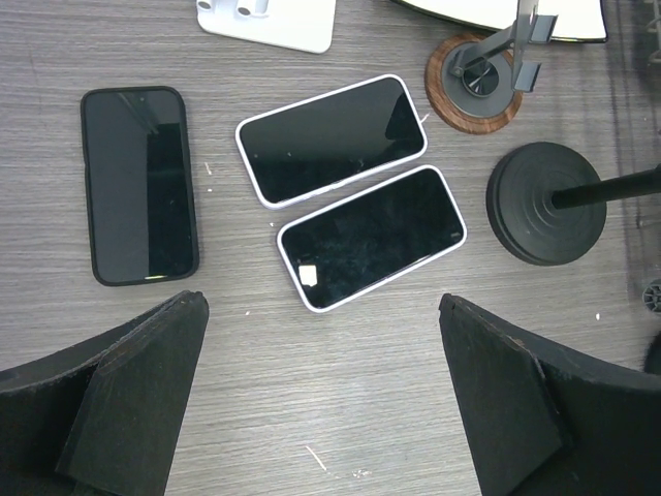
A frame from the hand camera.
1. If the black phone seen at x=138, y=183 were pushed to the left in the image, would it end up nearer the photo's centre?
No.
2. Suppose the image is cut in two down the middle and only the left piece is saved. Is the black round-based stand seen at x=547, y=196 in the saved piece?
No.
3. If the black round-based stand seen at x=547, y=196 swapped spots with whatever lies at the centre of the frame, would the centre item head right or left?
Right.
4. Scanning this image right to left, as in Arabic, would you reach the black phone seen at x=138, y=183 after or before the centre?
After.
